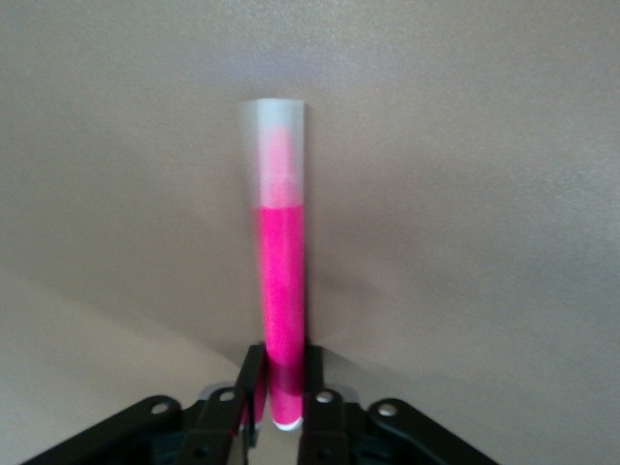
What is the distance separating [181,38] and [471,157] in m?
0.103

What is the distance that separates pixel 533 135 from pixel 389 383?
105mm

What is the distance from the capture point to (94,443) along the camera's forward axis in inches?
3.79

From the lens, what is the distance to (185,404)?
17.5 cm

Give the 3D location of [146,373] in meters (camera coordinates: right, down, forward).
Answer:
(-0.077, 0.065, 0.173)

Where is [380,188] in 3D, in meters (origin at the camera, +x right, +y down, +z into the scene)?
(0.023, -0.016, 0.128)

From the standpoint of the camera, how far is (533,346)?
0.136m

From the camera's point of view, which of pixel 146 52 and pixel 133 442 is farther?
pixel 146 52

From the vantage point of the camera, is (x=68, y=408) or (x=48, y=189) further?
(x=68, y=408)

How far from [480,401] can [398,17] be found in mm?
142

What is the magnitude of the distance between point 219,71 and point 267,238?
59 millimetres

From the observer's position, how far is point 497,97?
0.114 metres

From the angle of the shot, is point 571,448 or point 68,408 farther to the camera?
point 68,408

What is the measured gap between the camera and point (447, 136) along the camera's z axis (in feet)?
0.392

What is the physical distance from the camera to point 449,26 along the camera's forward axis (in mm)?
110

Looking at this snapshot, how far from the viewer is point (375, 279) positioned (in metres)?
0.139

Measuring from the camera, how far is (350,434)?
106 millimetres

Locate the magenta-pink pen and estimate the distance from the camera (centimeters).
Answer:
[278,291], 13.3 centimeters
